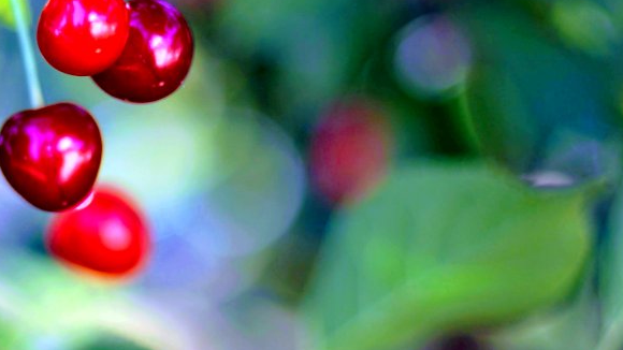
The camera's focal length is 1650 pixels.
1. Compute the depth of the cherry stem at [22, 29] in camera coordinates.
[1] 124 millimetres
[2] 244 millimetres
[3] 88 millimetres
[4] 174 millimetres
2
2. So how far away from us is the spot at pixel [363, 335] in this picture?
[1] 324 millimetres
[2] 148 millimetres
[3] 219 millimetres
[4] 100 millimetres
1
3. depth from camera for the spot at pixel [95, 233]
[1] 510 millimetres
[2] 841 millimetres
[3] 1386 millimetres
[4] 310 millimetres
4
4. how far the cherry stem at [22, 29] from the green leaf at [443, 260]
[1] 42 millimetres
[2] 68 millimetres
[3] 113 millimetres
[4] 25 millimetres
3
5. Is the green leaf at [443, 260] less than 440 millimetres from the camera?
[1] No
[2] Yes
2
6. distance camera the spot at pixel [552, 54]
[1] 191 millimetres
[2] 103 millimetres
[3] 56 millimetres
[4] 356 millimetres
4
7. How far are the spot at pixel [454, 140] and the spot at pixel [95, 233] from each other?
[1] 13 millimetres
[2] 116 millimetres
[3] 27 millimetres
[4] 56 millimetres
2
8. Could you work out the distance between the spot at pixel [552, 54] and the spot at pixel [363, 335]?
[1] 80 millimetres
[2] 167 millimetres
1
